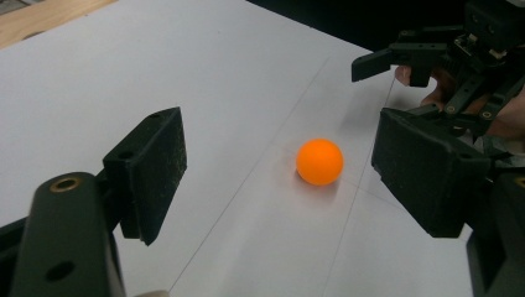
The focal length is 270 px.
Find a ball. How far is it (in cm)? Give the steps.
Pixel: (320, 162)
Opposite edges: (313, 185), (325, 138)
Apparent span = sqrt((325 - 313)^2 + (185 - 138)^2) = 49 px
Actual span: about 4.1 cm
Distance = focal length * actual span / apparent span = 270 * 4.1 / 49 = 22.6 cm
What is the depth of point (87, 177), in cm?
7.2
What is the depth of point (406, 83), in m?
0.292
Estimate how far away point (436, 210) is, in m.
0.079
